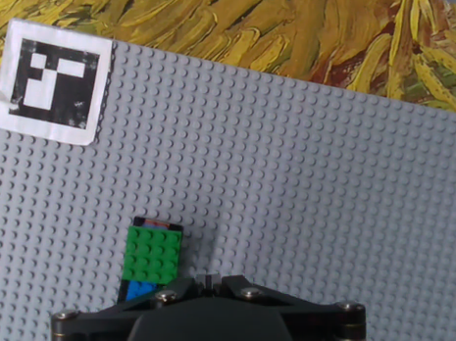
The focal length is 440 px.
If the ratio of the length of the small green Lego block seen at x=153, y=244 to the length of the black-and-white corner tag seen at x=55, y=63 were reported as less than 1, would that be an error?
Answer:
no
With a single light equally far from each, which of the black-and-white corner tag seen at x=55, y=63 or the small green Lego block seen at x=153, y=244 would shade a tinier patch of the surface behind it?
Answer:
the small green Lego block
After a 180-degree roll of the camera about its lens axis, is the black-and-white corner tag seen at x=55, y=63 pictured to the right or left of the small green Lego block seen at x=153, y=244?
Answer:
right
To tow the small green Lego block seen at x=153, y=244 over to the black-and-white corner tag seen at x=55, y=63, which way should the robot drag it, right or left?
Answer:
left
